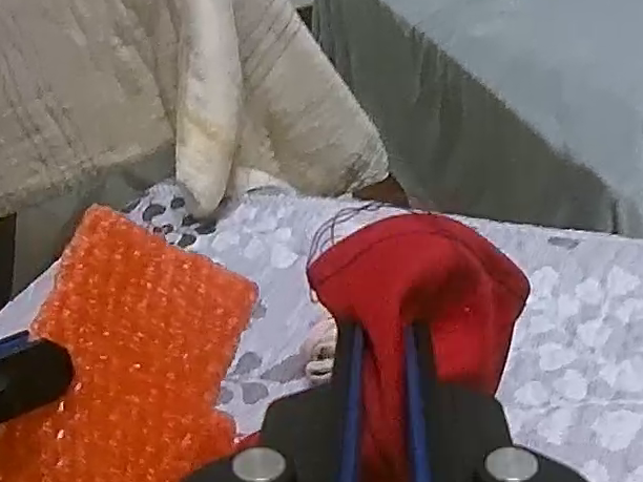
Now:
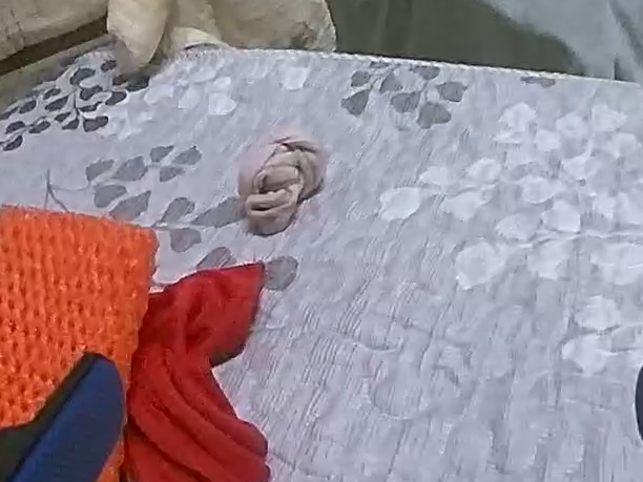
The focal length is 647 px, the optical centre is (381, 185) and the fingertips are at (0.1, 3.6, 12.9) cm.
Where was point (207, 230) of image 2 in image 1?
[273, 385]
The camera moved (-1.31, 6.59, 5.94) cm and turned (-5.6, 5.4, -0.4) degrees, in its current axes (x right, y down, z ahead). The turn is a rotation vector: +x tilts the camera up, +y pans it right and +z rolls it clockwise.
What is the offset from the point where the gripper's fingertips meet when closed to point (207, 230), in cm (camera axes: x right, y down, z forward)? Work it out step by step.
In image 1: (273, 385)
Lens distortion: too large to triangulate
Depth by eye ~ 34.7 cm
Right of the camera ~ -9.6 cm
Down from the camera ~ 2.5 cm
Offset = (right, down, depth) - fingertips = (-9.6, 2.5, 34.7) - (0.1, 3.6, 12.9) = (-9.7, -1.1, 21.8) cm
Between the fingers? no
